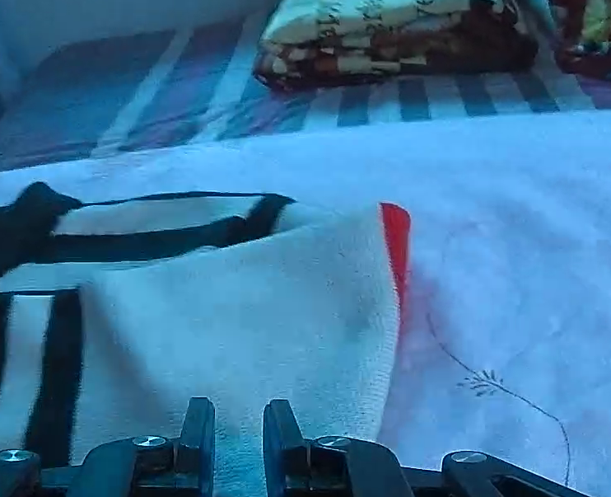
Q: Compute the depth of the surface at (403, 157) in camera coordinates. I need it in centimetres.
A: Around 30.8 centimetres
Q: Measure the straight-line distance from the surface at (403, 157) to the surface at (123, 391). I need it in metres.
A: Around 0.183 metres
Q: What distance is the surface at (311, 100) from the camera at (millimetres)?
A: Around 1048 millimetres
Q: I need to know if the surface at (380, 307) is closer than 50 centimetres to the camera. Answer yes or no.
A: Yes
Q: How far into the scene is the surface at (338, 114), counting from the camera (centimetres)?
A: Around 98.2 centimetres
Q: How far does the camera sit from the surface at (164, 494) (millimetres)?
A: Around 86 millimetres
